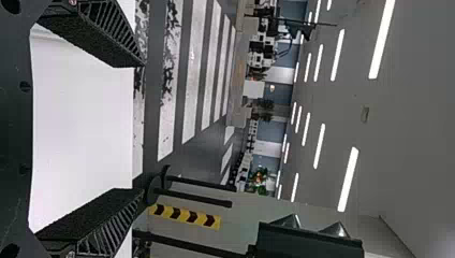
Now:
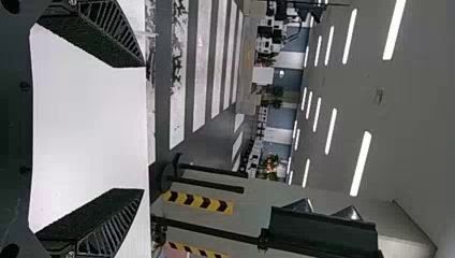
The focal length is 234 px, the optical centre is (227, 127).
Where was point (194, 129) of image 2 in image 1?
[184, 141]
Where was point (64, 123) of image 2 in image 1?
[44, 137]
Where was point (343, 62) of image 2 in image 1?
[332, 80]
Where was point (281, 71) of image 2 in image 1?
[272, 85]
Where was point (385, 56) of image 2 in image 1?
[371, 75]
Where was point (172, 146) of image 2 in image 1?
[160, 158]
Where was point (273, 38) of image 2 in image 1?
[264, 53]
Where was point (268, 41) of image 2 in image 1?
[260, 56]
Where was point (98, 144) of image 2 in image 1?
[79, 159]
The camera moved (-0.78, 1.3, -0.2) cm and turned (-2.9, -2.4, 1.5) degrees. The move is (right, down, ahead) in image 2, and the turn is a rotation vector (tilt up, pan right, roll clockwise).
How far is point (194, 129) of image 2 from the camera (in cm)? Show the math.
Match in image 1: (184, 141)
Lens distortion: small
With the camera's turn undone = (184, 141) rotated by (2.9, 2.4, -1.5) degrees = (194, 130)
Shift in y = 130 - 129 = 1 px, too small to triangulate
Estimated depth ≈ 338.1 cm
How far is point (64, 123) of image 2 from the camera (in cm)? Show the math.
Match in image 1: (44, 137)
Lens distortion: small
With the camera's turn undone = (44, 137) rotated by (2.9, 2.4, -1.5) degrees = (60, 130)
Shift in y = 130 - 123 = 7 px, too small to triangulate
Estimated depth ≈ 39.6 cm
